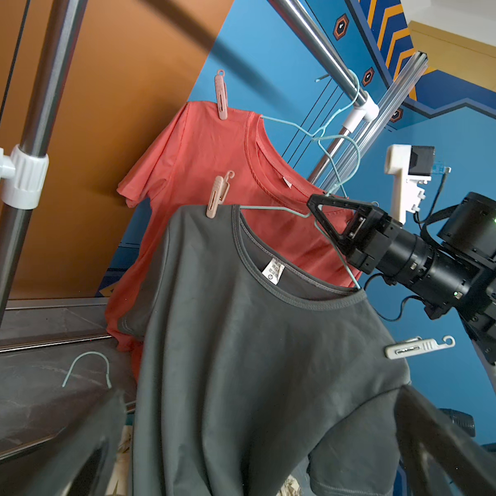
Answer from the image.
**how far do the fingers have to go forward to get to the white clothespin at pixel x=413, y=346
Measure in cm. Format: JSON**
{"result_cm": 17.8}

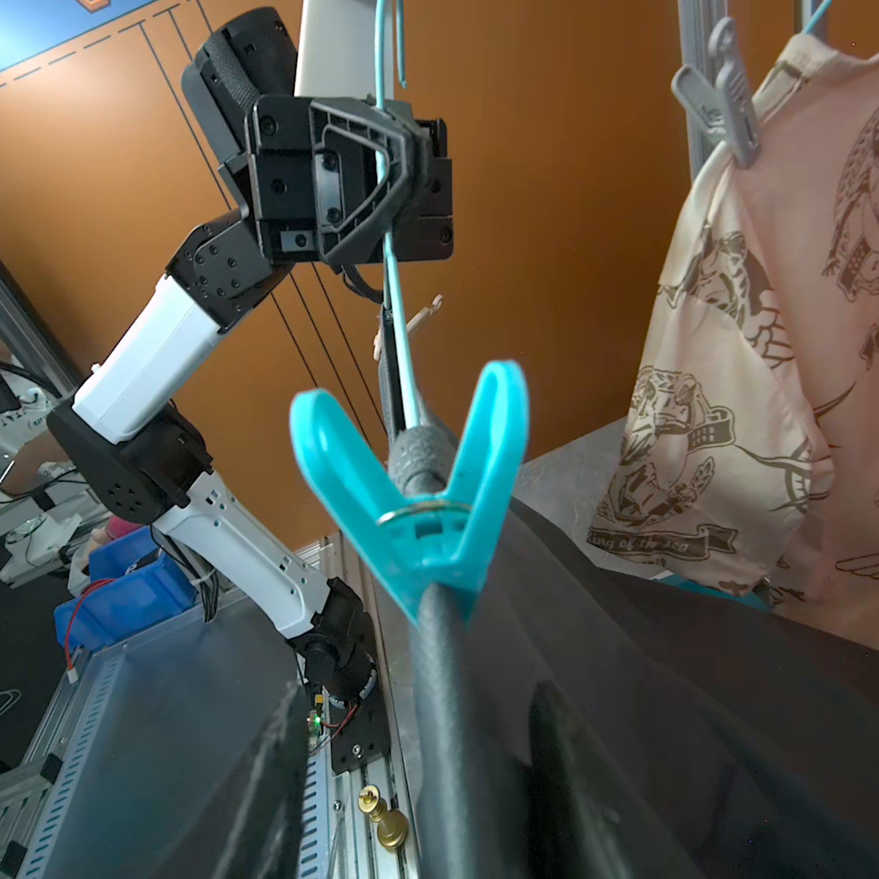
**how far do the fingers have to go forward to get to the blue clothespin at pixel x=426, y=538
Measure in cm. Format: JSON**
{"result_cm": 1.1}

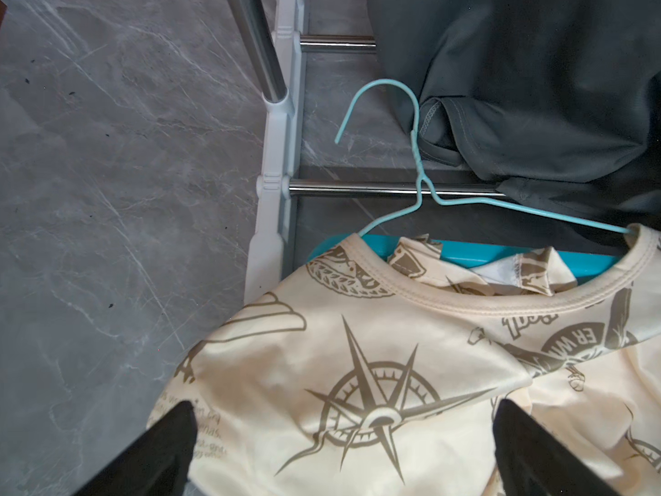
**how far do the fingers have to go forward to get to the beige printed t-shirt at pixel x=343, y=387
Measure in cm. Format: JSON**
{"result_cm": 6.2}

